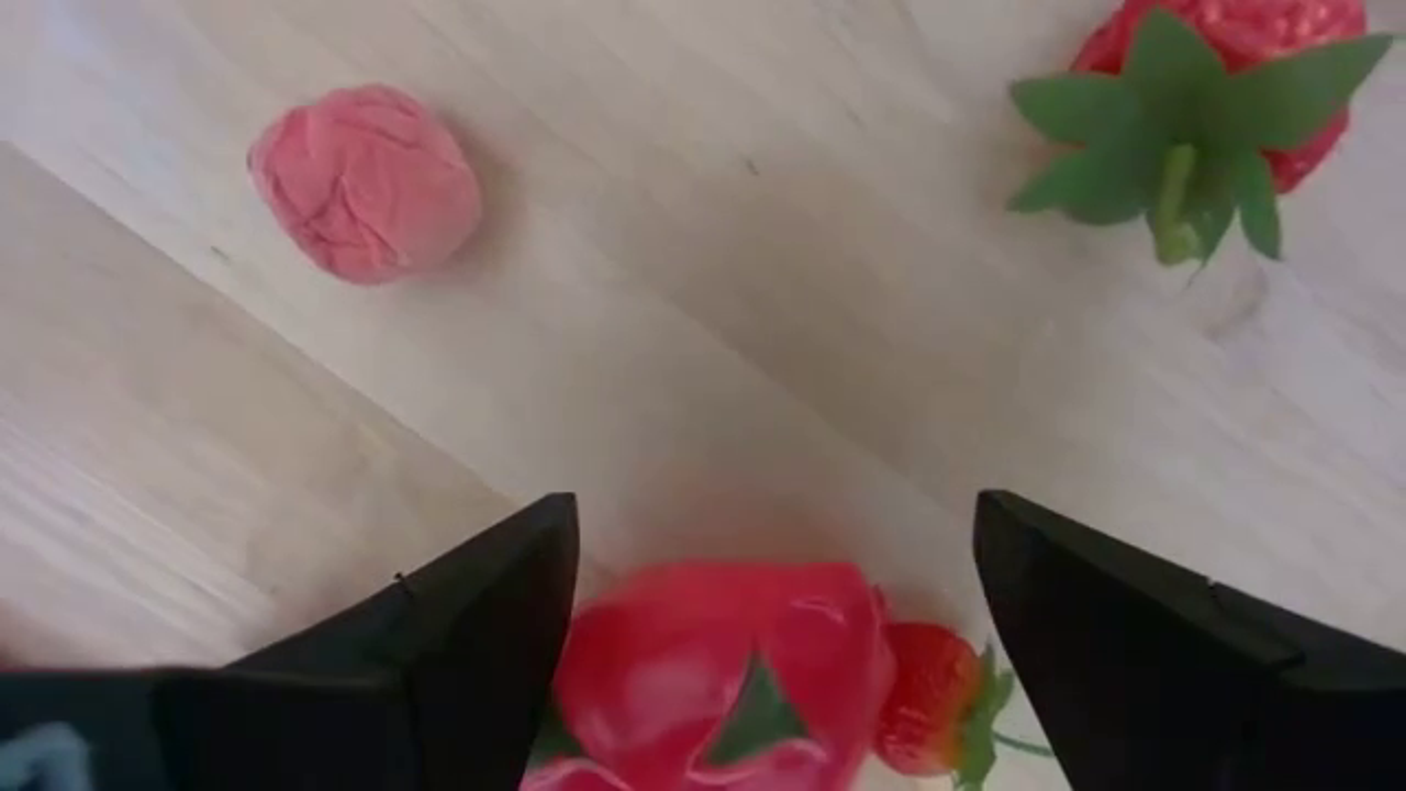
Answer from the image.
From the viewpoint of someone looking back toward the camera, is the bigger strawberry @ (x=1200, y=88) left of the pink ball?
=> yes
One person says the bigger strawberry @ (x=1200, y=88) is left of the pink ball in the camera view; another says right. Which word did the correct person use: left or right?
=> right
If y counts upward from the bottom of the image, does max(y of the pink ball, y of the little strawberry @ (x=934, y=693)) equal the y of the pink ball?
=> yes
